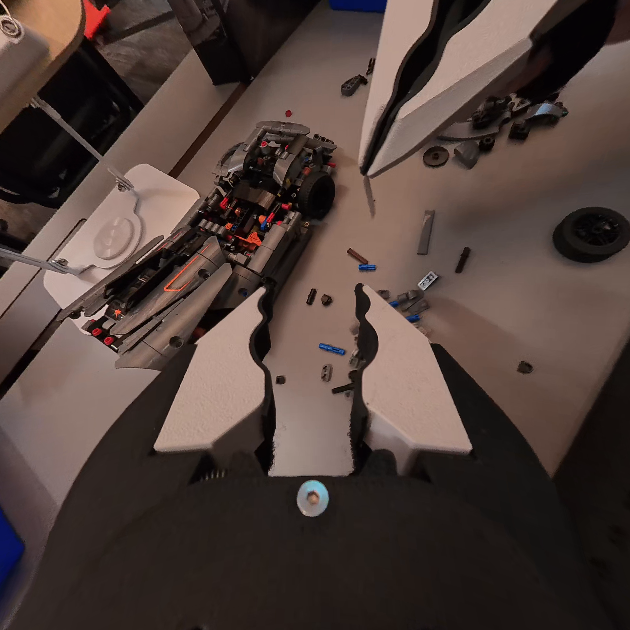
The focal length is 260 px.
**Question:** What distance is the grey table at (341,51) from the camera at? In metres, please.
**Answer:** 0.353 metres

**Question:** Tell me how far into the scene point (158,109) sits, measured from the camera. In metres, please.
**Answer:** 0.428 metres

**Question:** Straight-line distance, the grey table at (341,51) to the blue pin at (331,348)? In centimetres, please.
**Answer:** 40.0 centimetres

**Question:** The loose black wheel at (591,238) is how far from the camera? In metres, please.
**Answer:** 0.202 metres

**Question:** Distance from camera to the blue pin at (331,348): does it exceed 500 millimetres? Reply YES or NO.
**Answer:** NO

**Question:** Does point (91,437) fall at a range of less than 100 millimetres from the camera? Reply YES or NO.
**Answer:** NO

